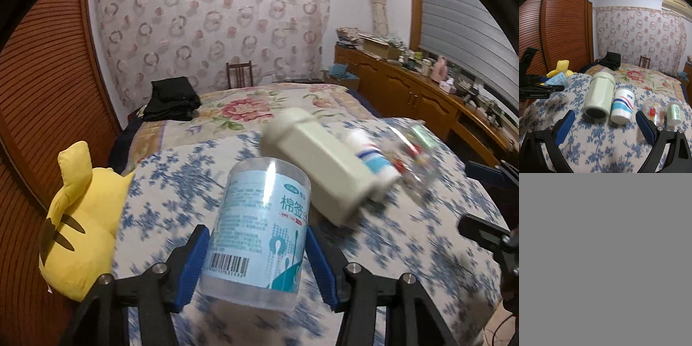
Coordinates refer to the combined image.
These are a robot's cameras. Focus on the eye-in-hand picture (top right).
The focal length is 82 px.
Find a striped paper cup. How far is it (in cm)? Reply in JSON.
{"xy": [623, 106], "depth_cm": 19.5}
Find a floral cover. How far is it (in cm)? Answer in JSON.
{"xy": [645, 78], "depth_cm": 95.6}
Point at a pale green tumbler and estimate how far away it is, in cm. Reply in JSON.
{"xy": [599, 96], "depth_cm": 20.4}
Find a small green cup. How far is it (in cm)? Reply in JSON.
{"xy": [673, 114], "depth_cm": 16.8}
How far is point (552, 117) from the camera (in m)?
0.218
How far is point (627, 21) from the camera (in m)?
1.371
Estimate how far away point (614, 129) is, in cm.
19.8
